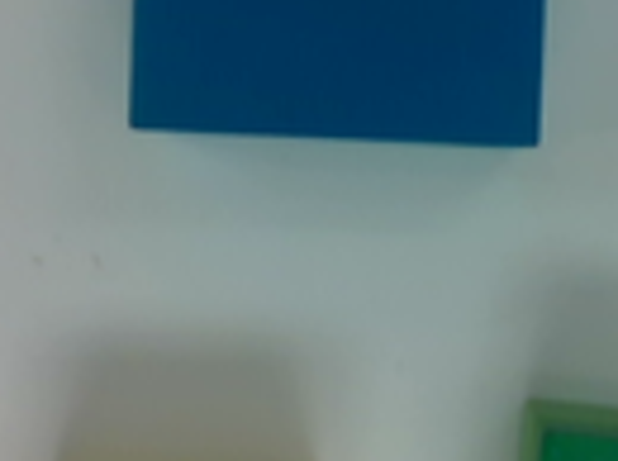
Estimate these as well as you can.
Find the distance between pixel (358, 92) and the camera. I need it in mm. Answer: 238 mm
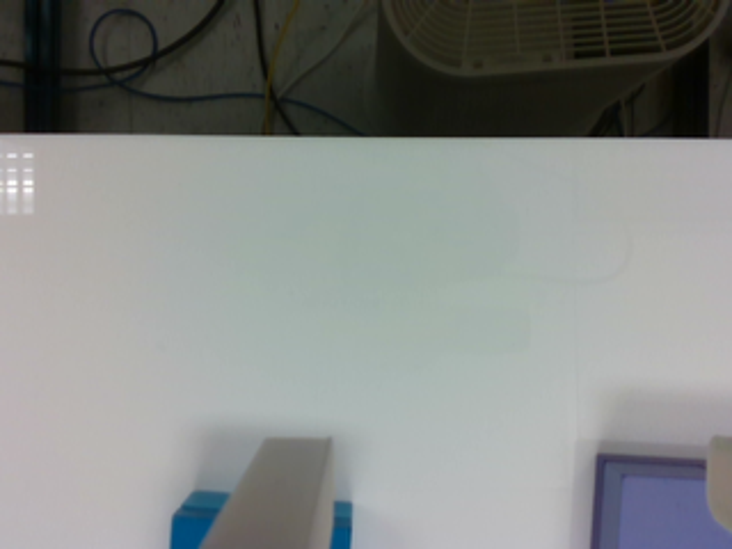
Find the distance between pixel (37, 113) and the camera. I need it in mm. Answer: 1158 mm
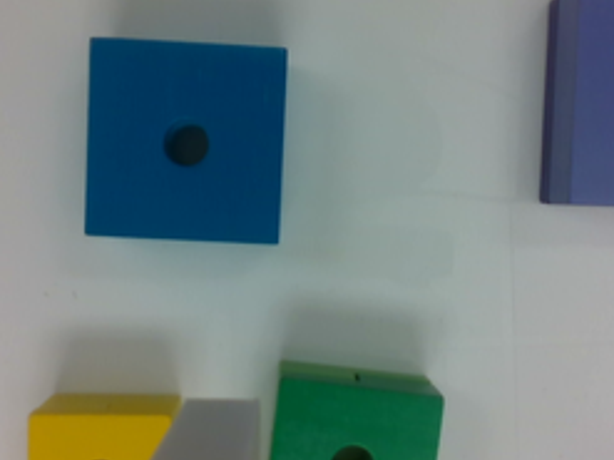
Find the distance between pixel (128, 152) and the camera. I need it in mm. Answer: 263 mm
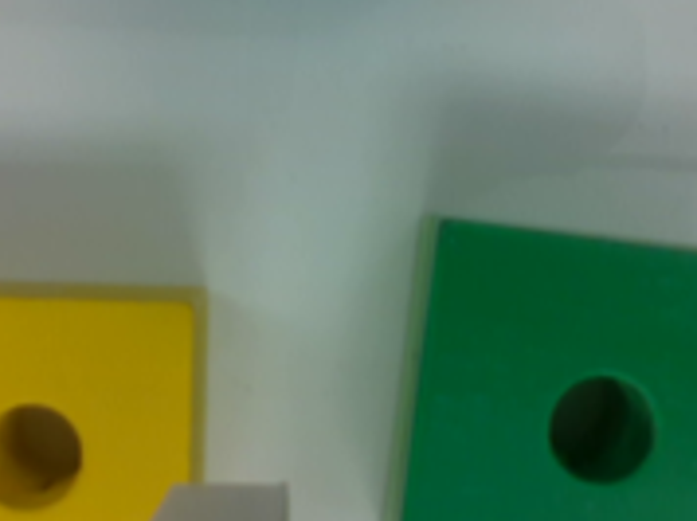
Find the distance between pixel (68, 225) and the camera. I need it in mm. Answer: 211 mm
